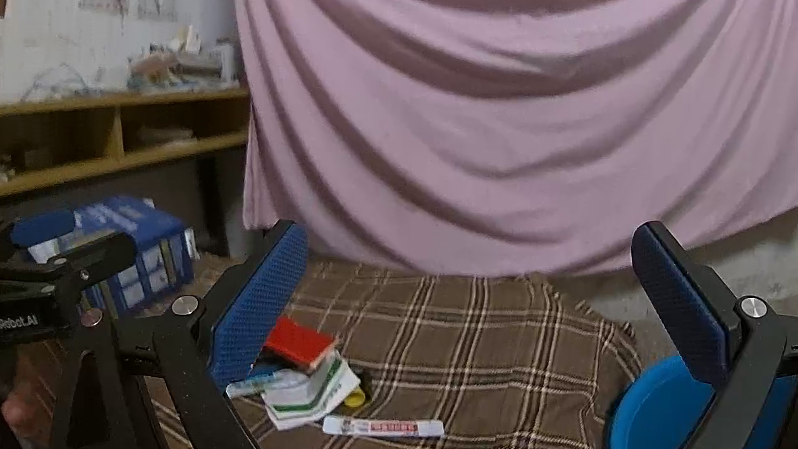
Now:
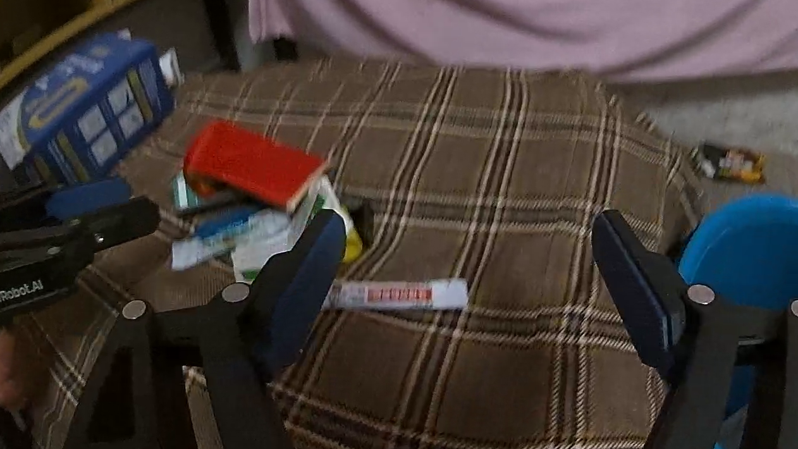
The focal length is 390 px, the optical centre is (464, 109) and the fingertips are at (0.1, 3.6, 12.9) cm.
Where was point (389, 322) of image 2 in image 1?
[387, 444]
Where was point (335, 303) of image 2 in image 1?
[346, 431]
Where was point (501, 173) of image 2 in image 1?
[468, 351]
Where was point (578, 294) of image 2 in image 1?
[525, 425]
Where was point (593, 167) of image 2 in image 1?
[537, 344]
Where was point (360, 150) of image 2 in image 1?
[360, 334]
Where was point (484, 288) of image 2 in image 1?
[456, 424]
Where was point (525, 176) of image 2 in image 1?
[486, 352]
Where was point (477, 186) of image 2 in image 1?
[450, 360]
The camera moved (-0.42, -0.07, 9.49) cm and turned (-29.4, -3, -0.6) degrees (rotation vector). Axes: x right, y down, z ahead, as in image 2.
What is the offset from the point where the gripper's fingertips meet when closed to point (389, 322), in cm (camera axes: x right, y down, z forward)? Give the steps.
In image 1: (387, 444)
Lens distortion: too large to triangulate
Depth ~ 15.4 cm
Right of the camera ~ -3.3 cm
Down from the camera ~ 9.6 cm
From the fingertips = (right, down, depth) - fingertips = (-3.3, 9.6, 15.4) - (0.1, 3.6, 12.9) = (-3.4, 6.0, 2.5) cm
Between the fingers? no
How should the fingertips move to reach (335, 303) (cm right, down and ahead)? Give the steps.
In image 1: (346, 431)
Lens distortion: too large to triangulate
Depth ~ 16.0 cm
Right of the camera ~ -6.1 cm
Down from the camera ~ 9.1 cm
From the fingertips = (right, down, depth) - fingertips = (-6.1, 9.1, 16.0) - (0.1, 3.6, 12.9) = (-6.2, 5.5, 3.1) cm
Between the fingers? no
